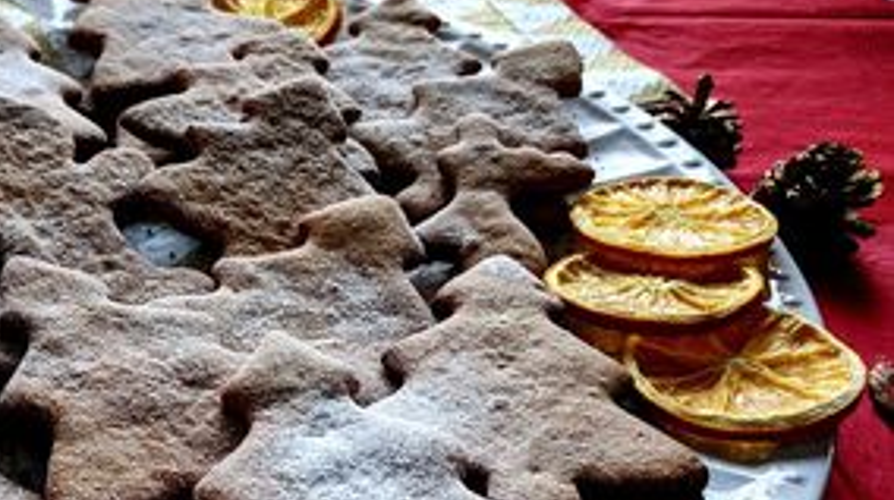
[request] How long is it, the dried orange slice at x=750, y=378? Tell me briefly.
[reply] around 0.060 m
